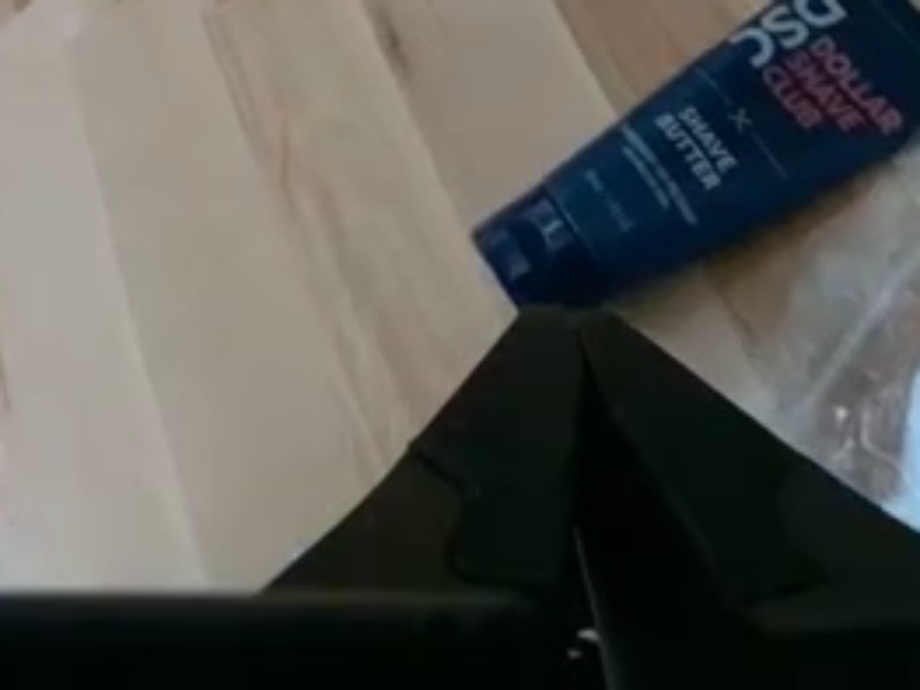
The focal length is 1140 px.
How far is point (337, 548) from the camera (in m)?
0.063
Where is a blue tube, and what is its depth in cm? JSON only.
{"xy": [837, 75], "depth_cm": 22.8}
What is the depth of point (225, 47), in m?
0.311
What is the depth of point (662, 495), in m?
0.071
